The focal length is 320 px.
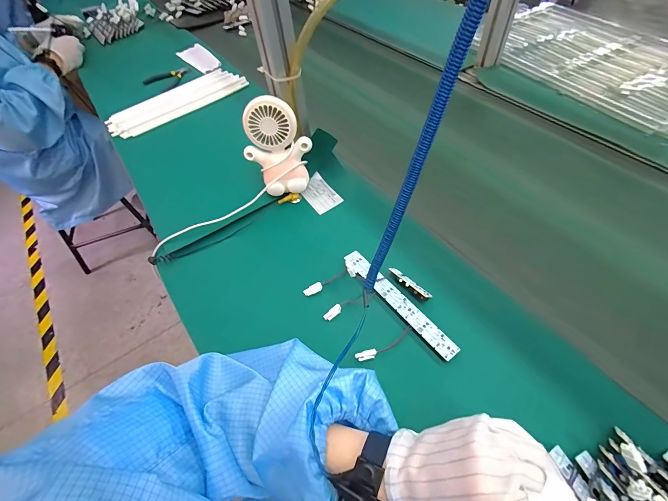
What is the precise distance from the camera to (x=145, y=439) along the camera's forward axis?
0.880 feet

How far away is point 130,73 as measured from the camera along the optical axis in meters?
0.938

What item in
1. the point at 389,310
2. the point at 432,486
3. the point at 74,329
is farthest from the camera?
the point at 74,329

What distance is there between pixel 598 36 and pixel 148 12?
1514mm

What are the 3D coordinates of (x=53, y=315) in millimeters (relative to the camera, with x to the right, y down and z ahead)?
(-1224, 284, 1413)

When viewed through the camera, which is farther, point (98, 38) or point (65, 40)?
point (98, 38)

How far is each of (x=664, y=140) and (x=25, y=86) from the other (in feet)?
5.156

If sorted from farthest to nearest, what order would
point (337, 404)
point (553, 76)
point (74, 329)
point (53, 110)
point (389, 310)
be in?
point (74, 329) → point (53, 110) → point (553, 76) → point (389, 310) → point (337, 404)

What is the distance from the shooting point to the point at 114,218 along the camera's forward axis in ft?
5.680

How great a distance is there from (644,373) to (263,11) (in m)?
0.904

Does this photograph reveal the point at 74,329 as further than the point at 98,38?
Yes

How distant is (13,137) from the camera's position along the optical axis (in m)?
0.949

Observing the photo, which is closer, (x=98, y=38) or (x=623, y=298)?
(x=623, y=298)

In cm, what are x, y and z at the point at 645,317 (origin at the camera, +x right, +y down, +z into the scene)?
(59.9, 12.9, 62.3)

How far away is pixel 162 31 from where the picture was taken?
112.1 cm

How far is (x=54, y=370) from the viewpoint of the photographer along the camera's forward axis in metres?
1.248

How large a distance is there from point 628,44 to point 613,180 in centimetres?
44.7

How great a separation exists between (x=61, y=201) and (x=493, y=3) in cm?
151.3

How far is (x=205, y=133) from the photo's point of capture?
70.9 cm

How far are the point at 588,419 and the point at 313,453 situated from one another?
0.312 meters

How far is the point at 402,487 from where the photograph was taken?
25.5 cm

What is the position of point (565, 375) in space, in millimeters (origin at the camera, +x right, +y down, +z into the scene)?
(282, 153, 395)

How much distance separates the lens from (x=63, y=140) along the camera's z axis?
3.466ft
